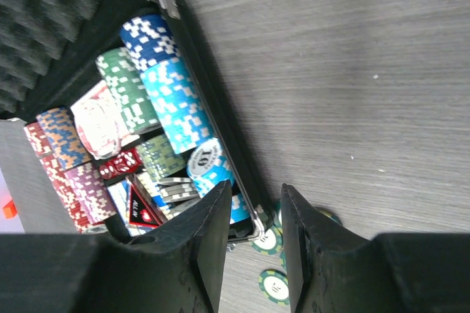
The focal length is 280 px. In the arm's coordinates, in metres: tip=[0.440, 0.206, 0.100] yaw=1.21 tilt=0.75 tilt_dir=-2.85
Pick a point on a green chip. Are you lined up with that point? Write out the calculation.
Green chip: pixel (273, 278)
Spot straight below the gripper: (309, 151)
Gap right in the picture ≈ -0.030 m
Gap up in the picture ≈ -0.136 m
Picture right, in the arm's axes = (cos(yaw), sin(yaw)) = (cos(1.21), sin(1.21)) = (0.353, 0.936)
Picture up, in the arm's axes = (-sin(yaw), cos(yaw)) = (-0.936, 0.353)
Move = gap right · picture right + gap up · picture up = -0.030 · (0.353, 0.936) + (-0.136) · (-0.936, 0.353) = (0.117, -0.076) m
Target = tip + move = (0.440, 0.206) + (0.117, -0.076) = (0.557, 0.130) m
Distance to move = √(0.117² + (-0.076)²) = 0.140 m
Lined up (within 0.02 m)? 0.140 ≥ 0.02, so no
